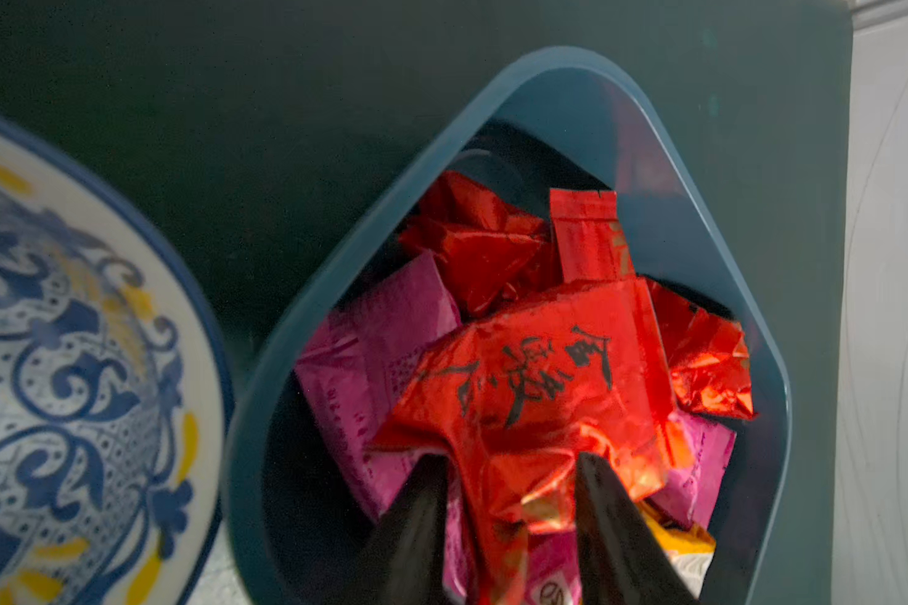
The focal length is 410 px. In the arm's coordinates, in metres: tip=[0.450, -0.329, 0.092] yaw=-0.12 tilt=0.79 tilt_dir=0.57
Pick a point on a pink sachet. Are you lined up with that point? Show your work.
Pink sachet: at (687, 499)
Going straight down, the gripper lands at: (515, 481)
Offset right in the picture ≈ 0.113 m
Offset up in the picture ≈ -0.054 m
Picture right, in the arm's axes = (cos(yaw), sin(yaw)) = (cos(-0.12), sin(-0.12)) = (0.993, -0.120)
Picture up, in the arm's axes = (-sin(yaw), cos(yaw)) = (0.120, 0.993)
Move = offset right × picture right + offset up × picture up = 0.113 × (0.993, -0.120) + (-0.054) × (0.120, 0.993) = (0.106, -0.067) m
New position = tip + move = (0.450, -0.329) + (0.106, -0.067) = (0.556, -0.396) m
Length of the move = √(0.106² + (-0.067)²) = 0.125 m
Lined up (within 0.02 m)? 0.125 ≥ 0.02, so no
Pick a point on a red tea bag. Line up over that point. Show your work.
Red tea bag: at (489, 243)
Going straight down, the gripper lands at: (515, 481)
Offset right in the picture ≈ 0.012 m, after correcting for the viewing angle (in raw pixels, the point is left of the landing spot)
Offset up in the picture ≈ 0.052 m
Picture right, in the arm's axes = (cos(yaw), sin(yaw)) = (cos(-0.12), sin(-0.12)) = (0.993, -0.120)
Picture up, in the arm's axes = (-sin(yaw), cos(yaw)) = (0.120, 0.993)
Move = offset right × picture right + offset up × picture up = 0.012 × (0.993, -0.120) + 0.052 × (0.120, 0.993) = (0.018, 0.050) m
New position = tip + move = (0.450, -0.329) + (0.018, 0.050) = (0.468, -0.279) m
Length of the move = √(0.018² + 0.050²) = 0.053 m
Lined up before the move (within 0.02 m)? 0.053 ≥ 0.02, so no
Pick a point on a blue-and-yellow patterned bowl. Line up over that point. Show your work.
Blue-and-yellow patterned bowl: at (82, 400)
Going straight down, the gripper lands at: (515, 481)
Offset right in the picture ≈ -0.079 m
Offset up in the picture ≈ 0.019 m
Picture right, in the arm's axes = (cos(yaw), sin(yaw)) = (cos(-0.12), sin(-0.12)) = (0.993, -0.120)
Picture up, in the arm's axes = (-sin(yaw), cos(yaw)) = (0.120, 0.993)
Move = offset right × picture right + offset up × picture up = -0.079 × (0.993, -0.120) + 0.019 × (0.120, 0.993) = (-0.076, 0.028) m
New position = tip + move = (0.450, -0.329) + (-0.076, 0.028) = (0.374, -0.301) m
Length of the move = √((-0.076)² + 0.028²) = 0.081 m
Lined up before the move (within 0.02 m)? 0.081 ≥ 0.02, so no
